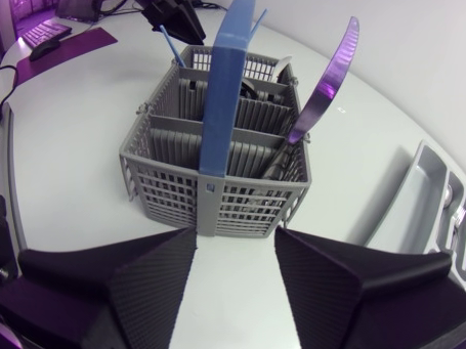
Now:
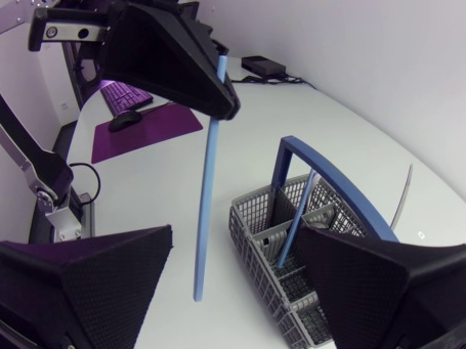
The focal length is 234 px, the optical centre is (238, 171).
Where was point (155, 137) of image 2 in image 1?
[72, 55]
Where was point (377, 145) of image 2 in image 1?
[289, 48]
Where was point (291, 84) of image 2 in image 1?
[206, 9]
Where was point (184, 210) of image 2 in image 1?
[97, 96]
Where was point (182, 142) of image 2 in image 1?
[98, 56]
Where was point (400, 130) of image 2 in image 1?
[313, 38]
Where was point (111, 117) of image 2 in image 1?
[30, 52]
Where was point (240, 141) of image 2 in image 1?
[152, 45]
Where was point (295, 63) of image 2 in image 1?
out of view
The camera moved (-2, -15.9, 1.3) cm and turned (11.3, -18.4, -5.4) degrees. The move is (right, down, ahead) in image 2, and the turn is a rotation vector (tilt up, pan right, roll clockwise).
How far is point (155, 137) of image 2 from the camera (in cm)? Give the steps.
Match in image 1: (72, 55)
Lens distortion: too large to triangulate
Depth by eye ≈ 65.4 cm
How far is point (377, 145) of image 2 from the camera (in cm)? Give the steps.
Match in image 1: (289, 48)
Lens distortion: too large to triangulate
Depth by eye ≈ 62.0 cm
